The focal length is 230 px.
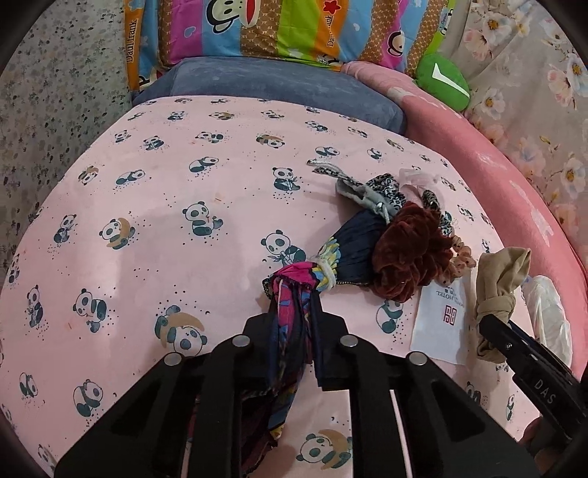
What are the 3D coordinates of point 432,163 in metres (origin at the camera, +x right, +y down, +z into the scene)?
(0.258, -0.142, 0.351)

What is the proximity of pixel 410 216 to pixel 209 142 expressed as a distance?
225 millimetres

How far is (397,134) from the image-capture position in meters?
0.391

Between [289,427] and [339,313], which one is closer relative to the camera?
[289,427]

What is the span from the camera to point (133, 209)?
0.159m

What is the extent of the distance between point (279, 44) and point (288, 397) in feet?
3.122

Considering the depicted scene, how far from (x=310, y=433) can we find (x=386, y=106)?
0.797 m

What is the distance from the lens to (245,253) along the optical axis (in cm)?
15.9

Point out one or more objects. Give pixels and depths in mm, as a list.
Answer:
- multicoloured tied cloth (294, 294): 117 mm
- maroon scrunchie (408, 254): 139 mm

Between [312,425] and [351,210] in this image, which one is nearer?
[312,425]

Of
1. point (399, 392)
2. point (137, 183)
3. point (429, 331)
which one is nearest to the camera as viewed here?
point (399, 392)

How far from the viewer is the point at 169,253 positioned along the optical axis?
14.6cm

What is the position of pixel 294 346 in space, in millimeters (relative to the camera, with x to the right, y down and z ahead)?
(0, 49, 95)

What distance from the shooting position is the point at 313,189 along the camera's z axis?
21.4 centimetres

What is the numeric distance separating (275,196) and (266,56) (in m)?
0.790

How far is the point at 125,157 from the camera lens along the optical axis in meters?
0.198

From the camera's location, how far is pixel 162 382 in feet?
0.175

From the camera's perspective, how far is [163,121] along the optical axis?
10.08 inches
